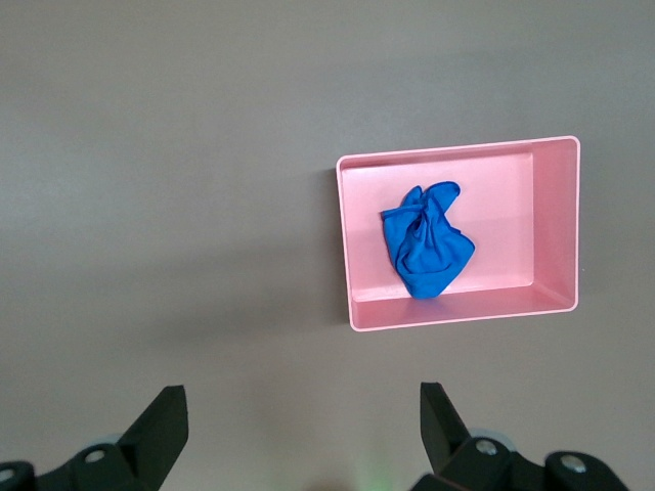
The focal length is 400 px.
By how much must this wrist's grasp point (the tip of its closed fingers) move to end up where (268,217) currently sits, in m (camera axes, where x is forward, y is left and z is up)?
(0.454, 0.085, 0.106)

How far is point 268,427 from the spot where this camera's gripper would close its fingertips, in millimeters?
582

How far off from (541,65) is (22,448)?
1.054m

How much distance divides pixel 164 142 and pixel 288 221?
22.1cm

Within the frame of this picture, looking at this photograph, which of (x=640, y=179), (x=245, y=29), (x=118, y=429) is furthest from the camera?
(x=118, y=429)

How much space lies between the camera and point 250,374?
2.176ft

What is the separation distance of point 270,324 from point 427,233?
289mm

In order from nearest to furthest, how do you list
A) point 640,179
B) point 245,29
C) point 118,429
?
point 245,29 < point 640,179 < point 118,429

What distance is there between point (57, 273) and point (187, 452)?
0.373 m

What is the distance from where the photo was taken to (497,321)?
0.654 m

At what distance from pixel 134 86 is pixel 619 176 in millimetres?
755

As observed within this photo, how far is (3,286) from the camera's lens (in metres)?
0.631

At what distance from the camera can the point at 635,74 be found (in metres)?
0.589

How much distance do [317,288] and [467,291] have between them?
24.4 centimetres

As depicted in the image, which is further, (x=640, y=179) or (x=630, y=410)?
(x=630, y=410)

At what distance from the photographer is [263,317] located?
646 mm

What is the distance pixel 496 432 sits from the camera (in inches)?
27.08

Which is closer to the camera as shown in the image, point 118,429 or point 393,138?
point 393,138

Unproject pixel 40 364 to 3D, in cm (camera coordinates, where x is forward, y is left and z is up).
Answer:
(65.5, 48.3, -19.7)

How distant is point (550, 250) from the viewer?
23.40 inches

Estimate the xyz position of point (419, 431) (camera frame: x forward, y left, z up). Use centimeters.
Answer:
(68.5, -15.5, -32.0)

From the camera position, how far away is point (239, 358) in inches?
25.90

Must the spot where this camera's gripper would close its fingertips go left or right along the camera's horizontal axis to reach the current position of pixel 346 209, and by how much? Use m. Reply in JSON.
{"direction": "right", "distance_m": 0.037}

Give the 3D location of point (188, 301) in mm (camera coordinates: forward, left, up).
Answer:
(639, 228, -88)

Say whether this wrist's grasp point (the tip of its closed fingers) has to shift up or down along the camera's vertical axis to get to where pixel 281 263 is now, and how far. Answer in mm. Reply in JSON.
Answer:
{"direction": "up", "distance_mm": 34}

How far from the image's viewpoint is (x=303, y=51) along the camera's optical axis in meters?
0.577

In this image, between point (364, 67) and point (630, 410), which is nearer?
point (364, 67)
